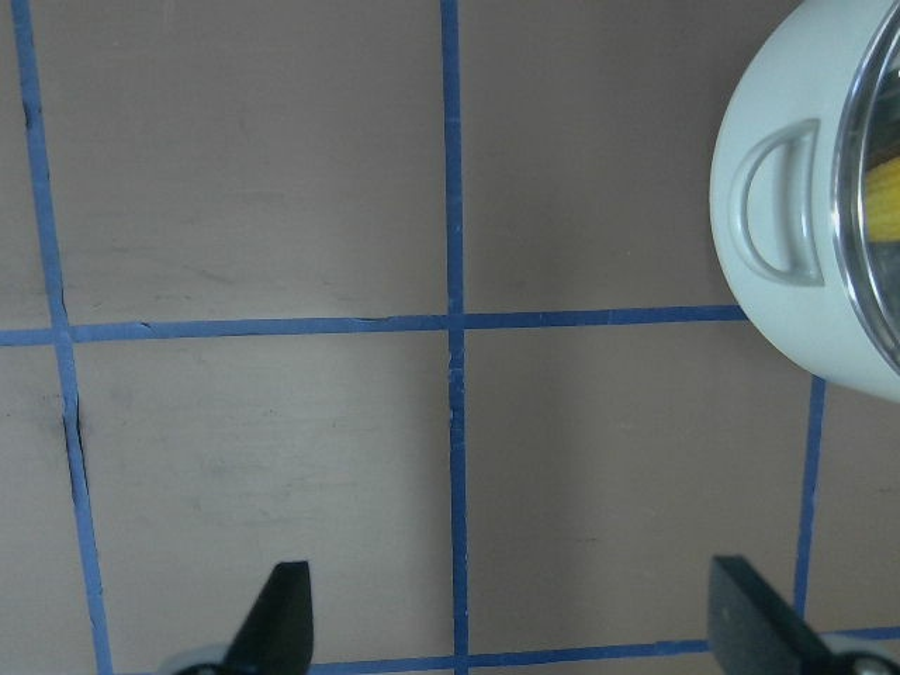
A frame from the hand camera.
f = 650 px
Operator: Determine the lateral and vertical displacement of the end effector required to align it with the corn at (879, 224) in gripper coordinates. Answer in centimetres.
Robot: 20.4 centimetres to the right, 9.8 centimetres up
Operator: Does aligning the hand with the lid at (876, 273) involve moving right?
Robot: yes
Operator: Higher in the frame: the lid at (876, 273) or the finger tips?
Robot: the lid at (876, 273)
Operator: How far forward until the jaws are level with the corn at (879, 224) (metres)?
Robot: approximately 0.179 metres
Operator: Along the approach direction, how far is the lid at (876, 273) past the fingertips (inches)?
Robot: approximately 5.1 inches
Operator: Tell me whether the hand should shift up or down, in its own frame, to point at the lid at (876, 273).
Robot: up
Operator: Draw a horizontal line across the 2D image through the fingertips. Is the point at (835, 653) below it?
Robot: yes
